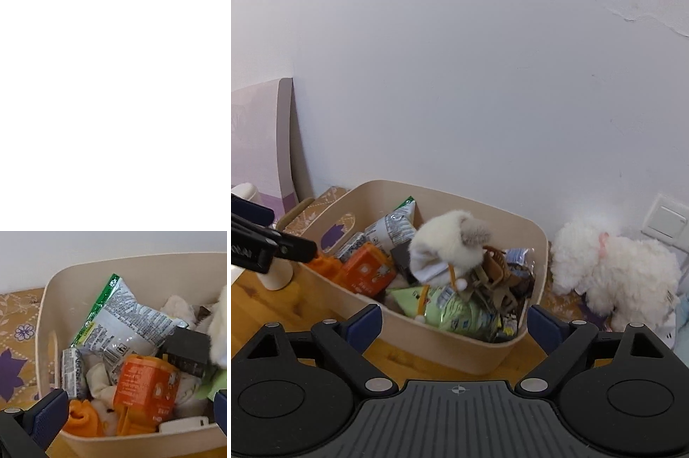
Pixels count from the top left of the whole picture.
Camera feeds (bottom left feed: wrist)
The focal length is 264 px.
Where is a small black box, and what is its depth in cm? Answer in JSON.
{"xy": [185, 355], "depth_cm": 25.7}
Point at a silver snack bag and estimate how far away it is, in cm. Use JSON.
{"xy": [121, 323], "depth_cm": 27.2}
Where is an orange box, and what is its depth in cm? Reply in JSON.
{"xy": [145, 387], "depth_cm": 23.5}
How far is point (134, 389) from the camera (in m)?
0.237
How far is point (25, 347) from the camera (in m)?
0.335
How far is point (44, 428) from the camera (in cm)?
10.2
